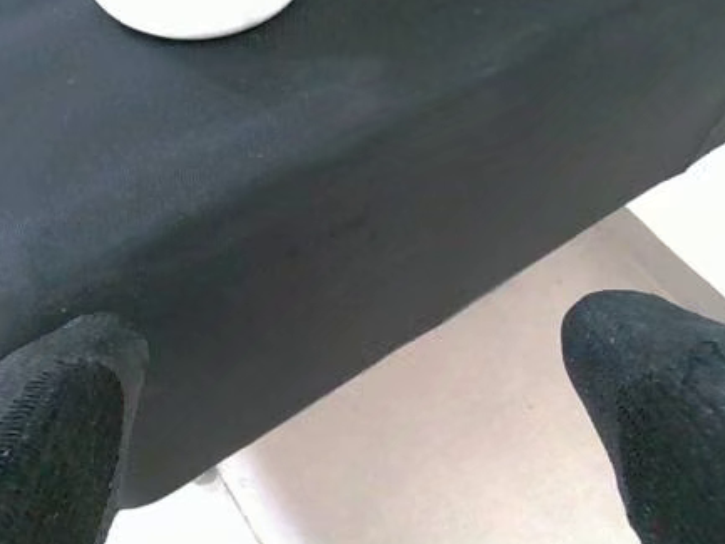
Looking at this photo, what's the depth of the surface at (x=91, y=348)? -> around 8.3 cm
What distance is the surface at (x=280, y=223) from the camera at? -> around 18.4 cm
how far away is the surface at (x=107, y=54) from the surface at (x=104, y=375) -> around 13.1 cm
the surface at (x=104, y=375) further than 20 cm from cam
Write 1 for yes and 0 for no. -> 0
